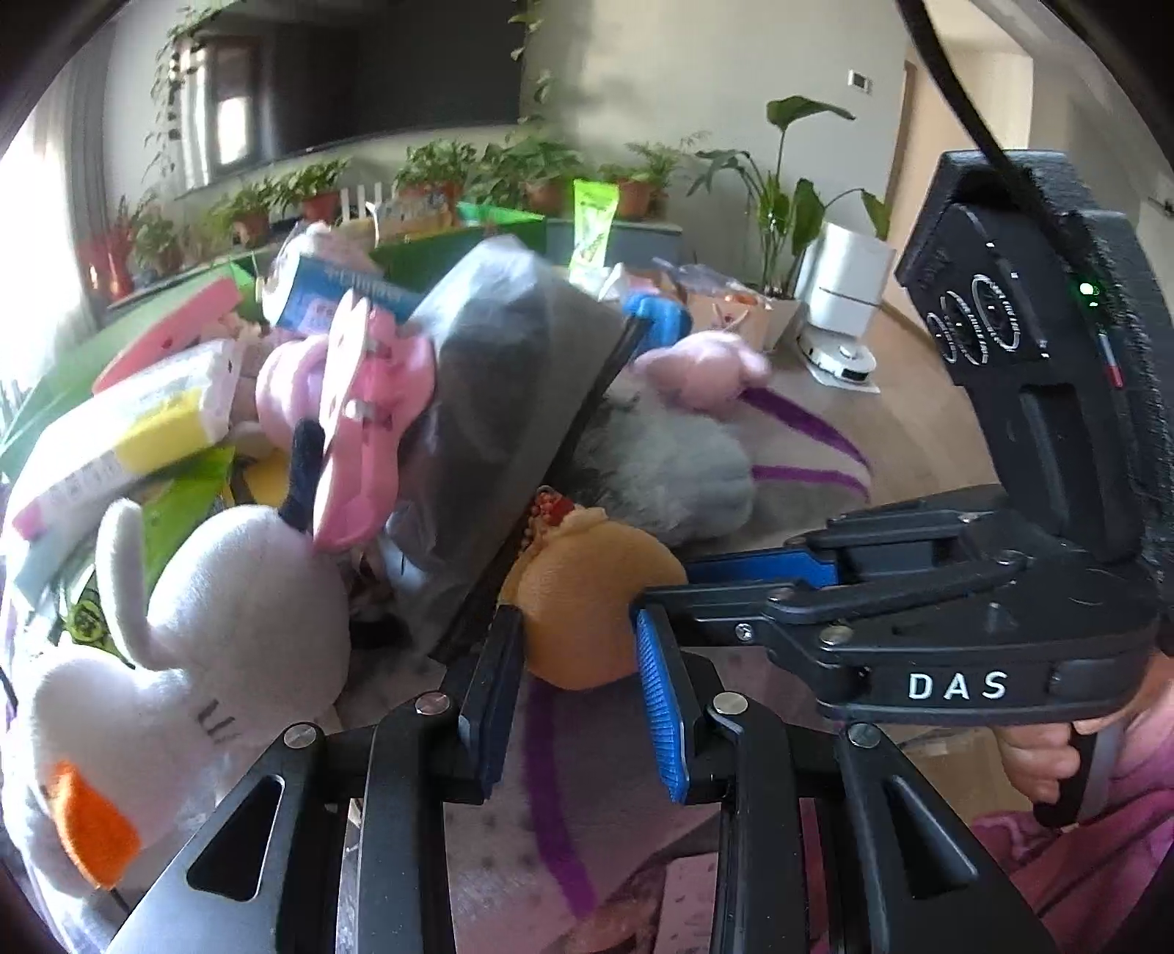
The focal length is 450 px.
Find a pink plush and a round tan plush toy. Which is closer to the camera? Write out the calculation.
Pink plush: pixel (706, 369), depth ≈ 19.7 cm
Round tan plush toy: pixel (585, 564), depth ≈ 12.0 cm
Depths: 12.0 < 19.7
Closer: round tan plush toy
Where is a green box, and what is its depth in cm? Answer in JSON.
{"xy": [413, 263], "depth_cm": 32.0}
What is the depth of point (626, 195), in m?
1.219
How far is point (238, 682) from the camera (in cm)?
7.9
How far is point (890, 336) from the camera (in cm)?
204.3
